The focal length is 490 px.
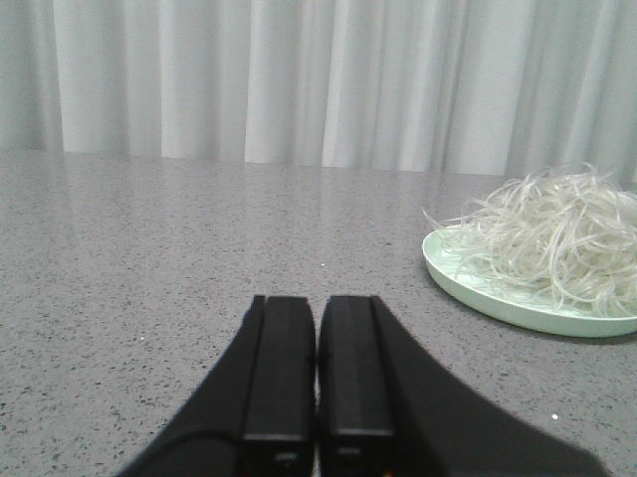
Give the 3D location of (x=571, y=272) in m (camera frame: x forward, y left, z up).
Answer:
(0.352, -0.180, -0.040)

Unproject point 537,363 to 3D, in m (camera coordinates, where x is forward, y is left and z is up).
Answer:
(0.301, -0.134, -0.090)

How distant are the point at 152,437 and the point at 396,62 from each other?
2.240 ft

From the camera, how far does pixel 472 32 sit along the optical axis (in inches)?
30.22

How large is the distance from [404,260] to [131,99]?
1.853ft

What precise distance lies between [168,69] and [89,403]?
0.609 meters

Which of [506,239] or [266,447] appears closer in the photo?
[266,447]

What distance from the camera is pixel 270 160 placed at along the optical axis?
806mm

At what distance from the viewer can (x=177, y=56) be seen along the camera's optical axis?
74.9cm

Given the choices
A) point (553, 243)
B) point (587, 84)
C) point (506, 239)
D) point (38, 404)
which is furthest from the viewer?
point (587, 84)

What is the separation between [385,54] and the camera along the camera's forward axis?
2.546ft

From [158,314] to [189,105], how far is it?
0.520 m

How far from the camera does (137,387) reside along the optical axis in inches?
10.20

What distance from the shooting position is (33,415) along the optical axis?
23.5 centimetres

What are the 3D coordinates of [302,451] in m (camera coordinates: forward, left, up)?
(0.072, 0.003, -0.035)

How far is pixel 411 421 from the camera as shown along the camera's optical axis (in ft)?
0.231

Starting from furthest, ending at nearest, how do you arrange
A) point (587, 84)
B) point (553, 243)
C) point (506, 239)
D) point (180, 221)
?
point (587, 84) > point (180, 221) > point (506, 239) > point (553, 243)

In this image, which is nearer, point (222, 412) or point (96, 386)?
point (222, 412)

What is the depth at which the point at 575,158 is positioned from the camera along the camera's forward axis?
0.817m

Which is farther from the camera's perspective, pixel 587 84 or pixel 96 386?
pixel 587 84

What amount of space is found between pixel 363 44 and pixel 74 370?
0.634m

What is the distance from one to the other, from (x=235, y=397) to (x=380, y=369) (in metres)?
0.028

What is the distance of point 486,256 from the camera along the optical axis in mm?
388
